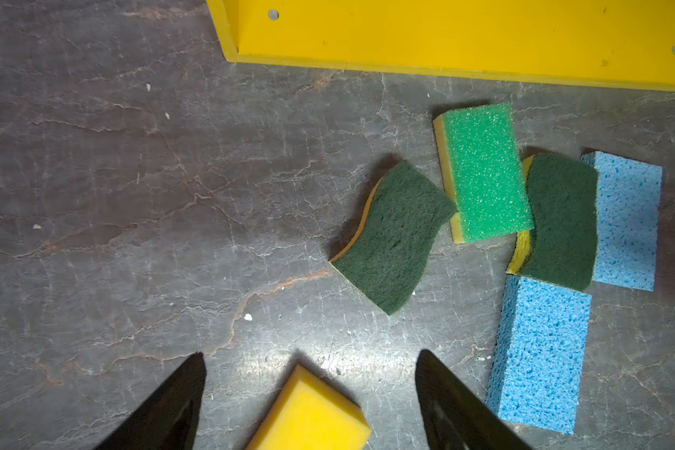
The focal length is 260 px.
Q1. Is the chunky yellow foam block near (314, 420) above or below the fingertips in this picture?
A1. Below.

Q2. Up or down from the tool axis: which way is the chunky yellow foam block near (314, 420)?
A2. Down.

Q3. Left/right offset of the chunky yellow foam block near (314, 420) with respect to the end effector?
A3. Right: 0.5 centimetres.

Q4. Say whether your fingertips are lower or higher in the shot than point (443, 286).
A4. Lower.

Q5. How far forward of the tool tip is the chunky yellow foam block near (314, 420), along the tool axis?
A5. Roughly 5.1 centimetres.

